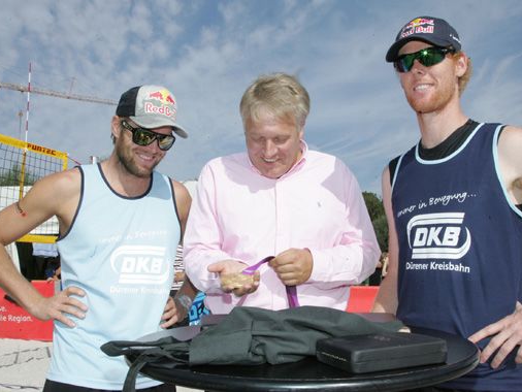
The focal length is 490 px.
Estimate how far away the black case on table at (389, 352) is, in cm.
122.4
